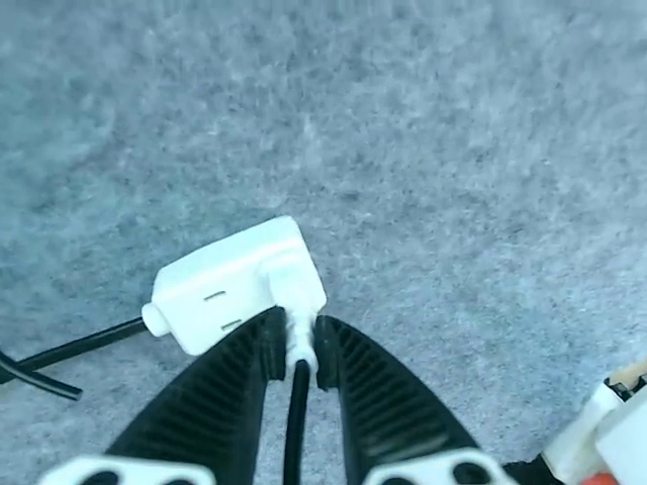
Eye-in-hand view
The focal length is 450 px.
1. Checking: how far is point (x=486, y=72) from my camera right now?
14.2cm
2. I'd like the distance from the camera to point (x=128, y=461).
7.6cm
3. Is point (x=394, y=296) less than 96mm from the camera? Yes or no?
no
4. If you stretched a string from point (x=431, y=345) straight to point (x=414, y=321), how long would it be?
1.6cm
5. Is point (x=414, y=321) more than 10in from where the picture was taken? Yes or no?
no
